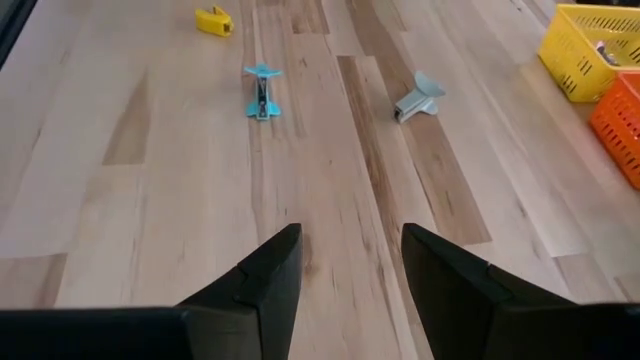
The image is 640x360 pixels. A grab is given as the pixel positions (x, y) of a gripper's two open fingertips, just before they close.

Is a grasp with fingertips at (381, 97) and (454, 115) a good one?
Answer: Yes

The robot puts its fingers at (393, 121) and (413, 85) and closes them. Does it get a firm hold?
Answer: Yes

